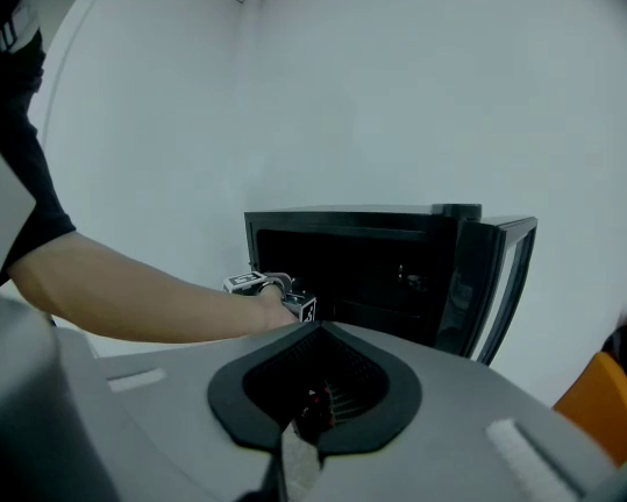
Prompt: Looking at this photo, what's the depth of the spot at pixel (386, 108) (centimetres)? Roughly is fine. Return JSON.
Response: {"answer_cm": 46}

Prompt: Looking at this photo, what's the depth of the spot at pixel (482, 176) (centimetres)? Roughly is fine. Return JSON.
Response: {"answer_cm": 36}

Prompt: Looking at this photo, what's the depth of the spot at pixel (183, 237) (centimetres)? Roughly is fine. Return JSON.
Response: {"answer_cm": 74}

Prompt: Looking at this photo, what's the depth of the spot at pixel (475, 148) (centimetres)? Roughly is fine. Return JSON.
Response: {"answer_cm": 35}

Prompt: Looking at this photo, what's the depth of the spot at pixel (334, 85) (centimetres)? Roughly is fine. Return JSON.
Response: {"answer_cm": 52}

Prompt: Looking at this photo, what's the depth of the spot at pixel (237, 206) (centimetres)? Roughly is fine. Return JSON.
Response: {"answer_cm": 95}

